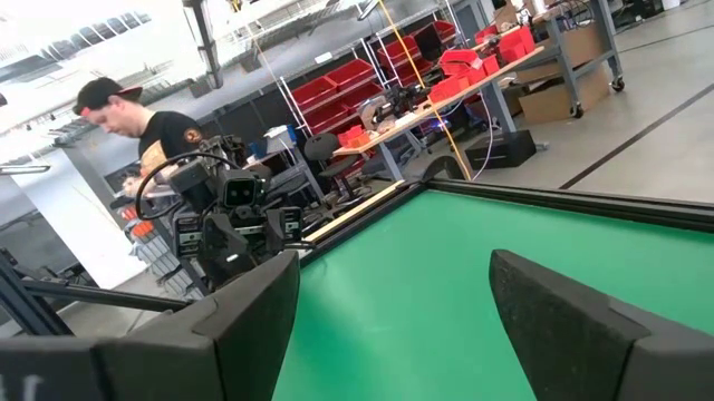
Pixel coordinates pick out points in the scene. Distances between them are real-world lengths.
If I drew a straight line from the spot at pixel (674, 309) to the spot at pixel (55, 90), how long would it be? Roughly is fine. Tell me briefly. Looks like 4.7 m.
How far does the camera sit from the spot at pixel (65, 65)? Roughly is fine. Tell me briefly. That's 3.3 m.
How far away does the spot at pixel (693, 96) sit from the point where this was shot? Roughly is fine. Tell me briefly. About 2.5 m from the camera.
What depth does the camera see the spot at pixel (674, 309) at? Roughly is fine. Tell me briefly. The depth is 0.3 m.
